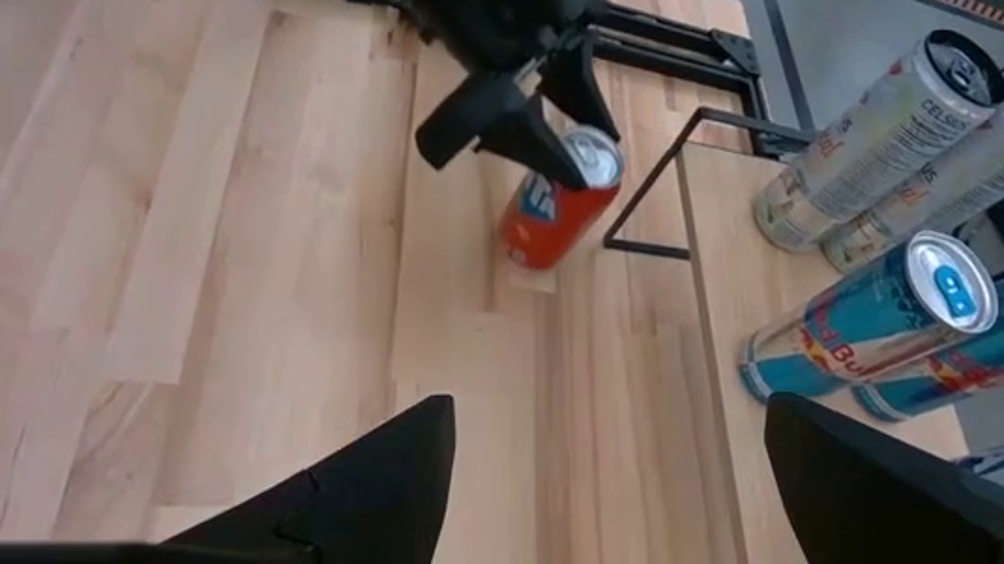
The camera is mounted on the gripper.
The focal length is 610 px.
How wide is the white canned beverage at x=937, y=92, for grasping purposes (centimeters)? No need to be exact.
5
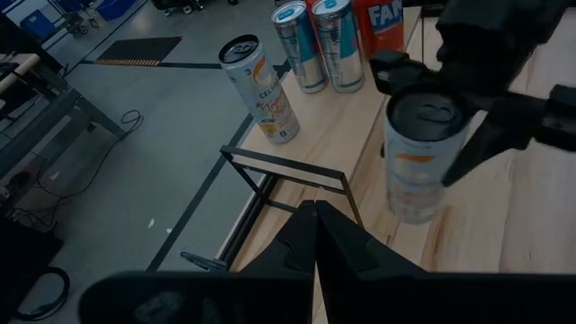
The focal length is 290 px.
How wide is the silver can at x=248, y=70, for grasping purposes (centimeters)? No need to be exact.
5
